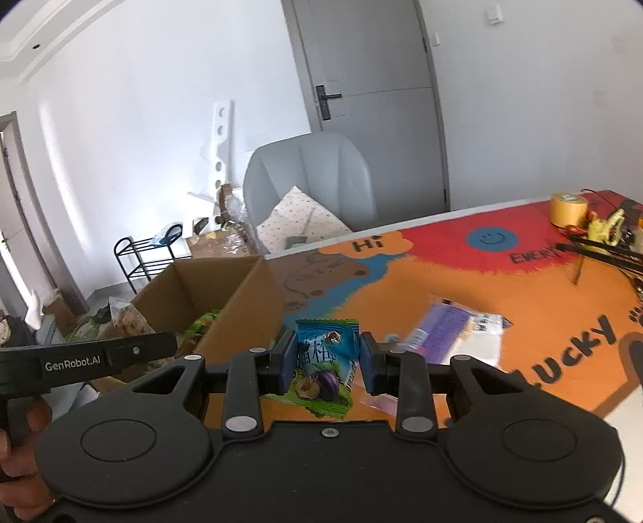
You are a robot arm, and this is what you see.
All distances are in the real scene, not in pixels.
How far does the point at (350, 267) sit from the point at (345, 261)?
0.9in
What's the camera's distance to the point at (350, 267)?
19.0in
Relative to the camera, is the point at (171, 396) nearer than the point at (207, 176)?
Yep
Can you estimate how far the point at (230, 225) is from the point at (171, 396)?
71.0in
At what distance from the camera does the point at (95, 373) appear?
4.2in
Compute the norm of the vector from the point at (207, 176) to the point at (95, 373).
79.1in
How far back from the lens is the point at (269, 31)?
57.2in
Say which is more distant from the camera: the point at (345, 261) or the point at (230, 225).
The point at (230, 225)
